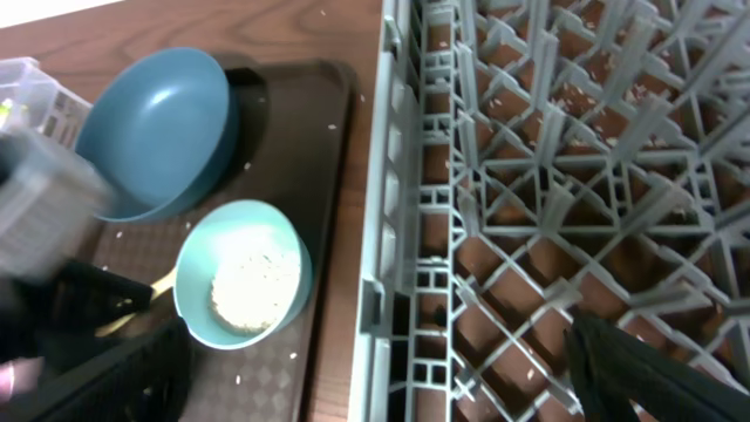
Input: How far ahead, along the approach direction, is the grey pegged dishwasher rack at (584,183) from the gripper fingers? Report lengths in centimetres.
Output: 19.8 cm
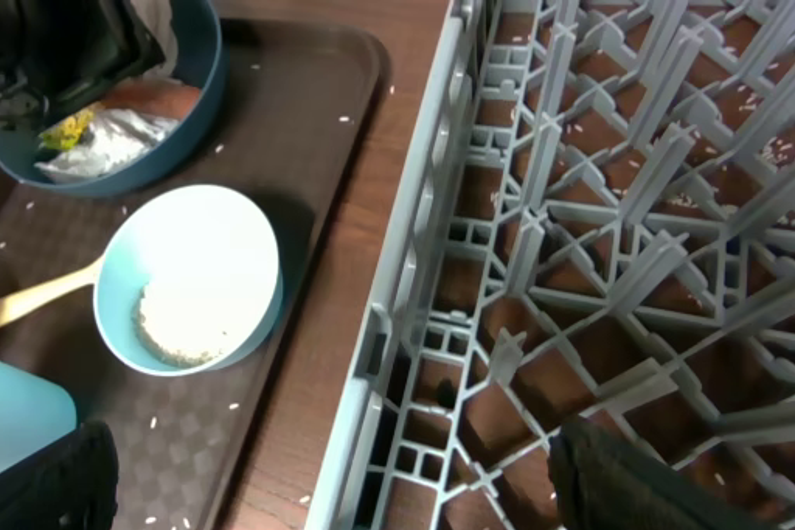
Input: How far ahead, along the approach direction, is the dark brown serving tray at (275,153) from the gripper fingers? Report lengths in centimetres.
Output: 30.5 cm
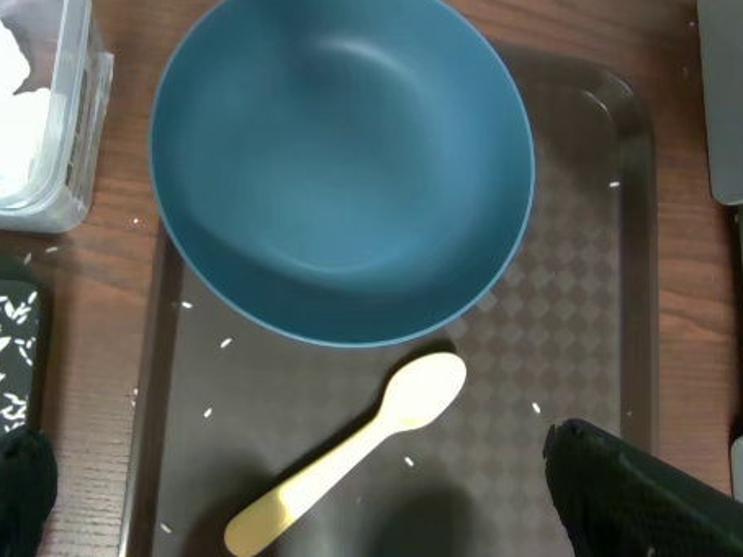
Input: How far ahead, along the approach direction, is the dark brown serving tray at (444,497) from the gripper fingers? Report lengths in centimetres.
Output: 14.2 cm
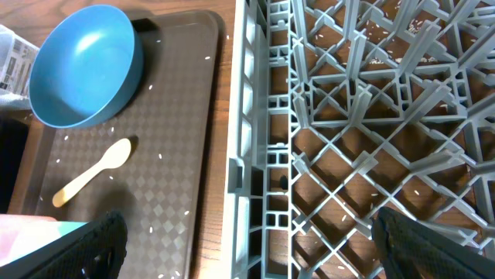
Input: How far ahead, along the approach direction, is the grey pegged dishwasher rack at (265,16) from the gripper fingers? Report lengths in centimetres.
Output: 30.1 cm
